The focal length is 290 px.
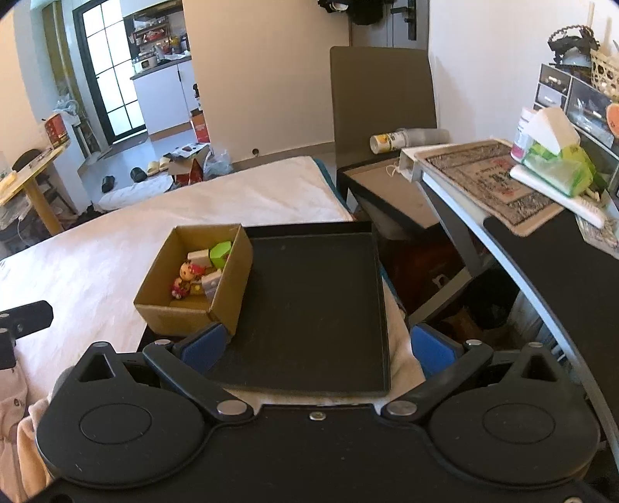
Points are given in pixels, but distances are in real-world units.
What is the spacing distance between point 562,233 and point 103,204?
223.6 cm

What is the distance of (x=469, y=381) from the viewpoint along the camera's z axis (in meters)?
0.066

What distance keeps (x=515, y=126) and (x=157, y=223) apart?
3.227 ft

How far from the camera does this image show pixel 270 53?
49.12 inches

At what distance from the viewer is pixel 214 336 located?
10.9cm

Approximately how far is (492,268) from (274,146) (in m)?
1.404

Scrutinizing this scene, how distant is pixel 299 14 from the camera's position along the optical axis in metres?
1.113

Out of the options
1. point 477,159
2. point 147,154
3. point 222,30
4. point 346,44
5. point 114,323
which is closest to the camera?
point 477,159

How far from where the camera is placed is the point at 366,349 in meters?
0.403

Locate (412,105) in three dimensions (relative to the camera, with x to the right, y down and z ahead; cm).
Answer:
(31.8, -50.3, 83.2)

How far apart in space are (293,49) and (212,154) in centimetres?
76.9

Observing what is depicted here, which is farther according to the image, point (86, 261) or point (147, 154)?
point (147, 154)

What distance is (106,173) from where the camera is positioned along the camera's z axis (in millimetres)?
1971

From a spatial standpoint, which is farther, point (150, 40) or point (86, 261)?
point (150, 40)

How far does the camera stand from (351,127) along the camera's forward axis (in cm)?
82.7

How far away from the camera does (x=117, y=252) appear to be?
0.614 metres

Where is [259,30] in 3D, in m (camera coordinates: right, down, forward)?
(-0.303, -1.172, 1.133)

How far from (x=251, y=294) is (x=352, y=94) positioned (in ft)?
2.182

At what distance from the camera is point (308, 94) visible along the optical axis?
58.01 inches

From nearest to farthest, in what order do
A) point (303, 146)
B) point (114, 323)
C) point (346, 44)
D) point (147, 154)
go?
1. point (114, 323)
2. point (346, 44)
3. point (303, 146)
4. point (147, 154)

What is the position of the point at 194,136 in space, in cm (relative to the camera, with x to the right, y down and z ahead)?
(-108.0, -105.0, 219.5)

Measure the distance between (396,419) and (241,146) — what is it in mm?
1744
